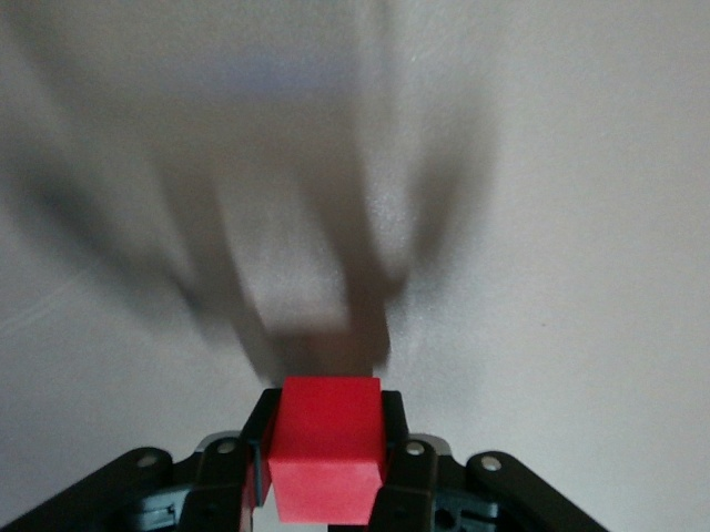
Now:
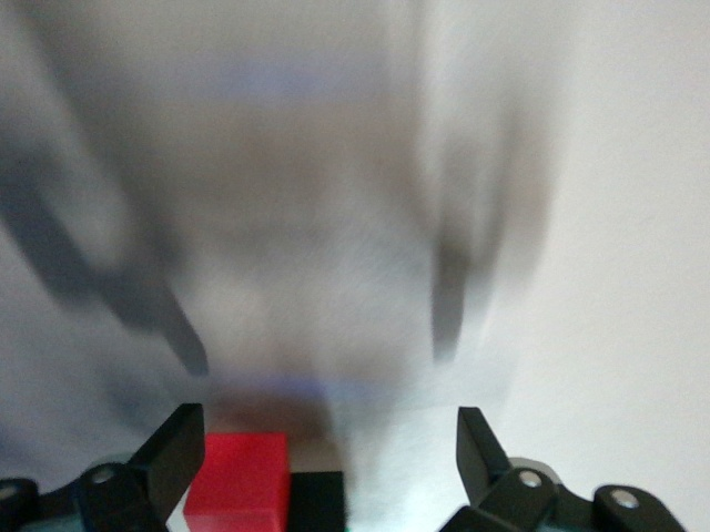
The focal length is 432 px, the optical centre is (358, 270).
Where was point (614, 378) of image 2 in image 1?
[540, 442]
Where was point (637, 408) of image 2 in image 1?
[566, 464]
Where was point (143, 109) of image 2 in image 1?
[144, 284]
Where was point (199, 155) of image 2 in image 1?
[186, 310]
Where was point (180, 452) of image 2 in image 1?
on the gripper
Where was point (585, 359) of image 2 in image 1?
[512, 430]
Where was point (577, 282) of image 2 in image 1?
[492, 375]
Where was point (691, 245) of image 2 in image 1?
[575, 345]
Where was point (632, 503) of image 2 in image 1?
on the gripper
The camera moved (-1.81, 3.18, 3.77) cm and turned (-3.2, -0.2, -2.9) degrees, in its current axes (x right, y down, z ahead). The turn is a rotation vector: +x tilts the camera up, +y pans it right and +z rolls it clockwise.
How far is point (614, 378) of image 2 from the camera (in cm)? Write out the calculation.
Match in image 1: (540, 442)
Lens distortion: small
Without the rotation = (540, 442) rotated by (3.2, 0.2, 2.9) degrees = (530, 424)
Shift in x = 530 - 614 = -84 px
Pixels from centre = 530 - 358 = 172 px
Depth = (focal length * move right - pixels from centre * move ahead) / shift = (432 * (-1.81) - 172 * 3.77) / (-84) = (-781.92 - 648.44) / (-84) = -1430.36 / (-84) = 17.0 cm
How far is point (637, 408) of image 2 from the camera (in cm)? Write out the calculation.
Match in image 1: (566, 464)
Lens distortion: small
Without the rotation = (566, 464) rotated by (3.2, 0.2, 2.9) degrees = (554, 446)
Shift in x = 554 - 637 = -83 px
Pixels from centre = 554 - 358 = 196 px
Depth = (focal length * move right - pixels from centre * move ahead) / shift = (432 * (-1.81) - 196 * 3.77) / (-83) = (-781.92 - 738.92) / (-83) = -1520.84 / (-83) = 18.3 cm
